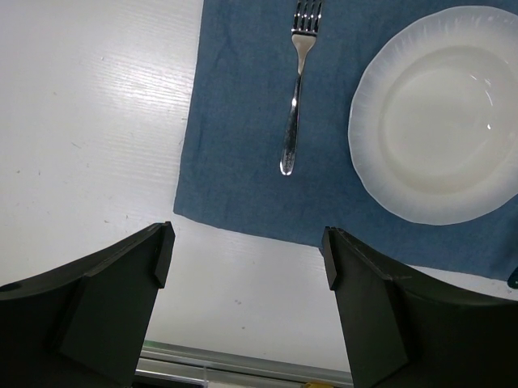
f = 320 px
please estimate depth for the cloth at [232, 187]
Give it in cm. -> 36.0 cm.
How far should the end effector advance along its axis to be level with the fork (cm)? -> 25.8 cm.
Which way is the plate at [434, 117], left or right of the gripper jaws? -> Right.
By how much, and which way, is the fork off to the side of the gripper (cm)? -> Right by 5.3 cm.
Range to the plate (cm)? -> 33.8 cm.
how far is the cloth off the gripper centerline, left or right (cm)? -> Left by 2.5 cm.
